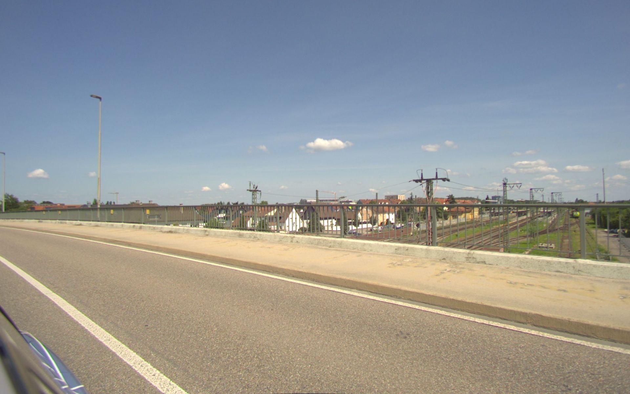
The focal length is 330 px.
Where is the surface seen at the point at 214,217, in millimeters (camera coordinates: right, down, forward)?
(-3717, 812, 12708)

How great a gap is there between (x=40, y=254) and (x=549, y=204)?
13.1 m

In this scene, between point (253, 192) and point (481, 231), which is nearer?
point (481, 231)

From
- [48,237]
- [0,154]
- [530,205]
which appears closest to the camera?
[530,205]

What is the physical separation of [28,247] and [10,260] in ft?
12.5

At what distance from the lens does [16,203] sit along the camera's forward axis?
5464cm

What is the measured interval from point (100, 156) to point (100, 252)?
15.0m

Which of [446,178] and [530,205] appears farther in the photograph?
[446,178]

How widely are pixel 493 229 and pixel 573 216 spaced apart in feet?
4.10

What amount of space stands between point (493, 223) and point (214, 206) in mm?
9629

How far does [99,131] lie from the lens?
2197cm

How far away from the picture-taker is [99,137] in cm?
2191

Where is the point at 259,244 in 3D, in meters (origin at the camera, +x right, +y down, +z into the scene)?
(-1.51, 1.41, 9.83)

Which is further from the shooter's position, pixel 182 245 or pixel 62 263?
pixel 182 245

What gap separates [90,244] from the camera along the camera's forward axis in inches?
478

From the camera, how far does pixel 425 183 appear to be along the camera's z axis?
25117 mm

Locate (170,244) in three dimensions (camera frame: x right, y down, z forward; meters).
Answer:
(-4.45, 1.49, 10.42)

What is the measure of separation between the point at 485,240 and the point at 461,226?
52cm

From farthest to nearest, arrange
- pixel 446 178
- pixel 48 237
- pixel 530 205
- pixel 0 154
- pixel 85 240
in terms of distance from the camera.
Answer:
1. pixel 0 154
2. pixel 446 178
3. pixel 48 237
4. pixel 85 240
5. pixel 530 205

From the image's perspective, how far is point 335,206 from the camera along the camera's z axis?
8.86 meters

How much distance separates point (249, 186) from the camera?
37.3 m

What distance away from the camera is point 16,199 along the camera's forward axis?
5521 centimetres

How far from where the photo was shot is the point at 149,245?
1032cm
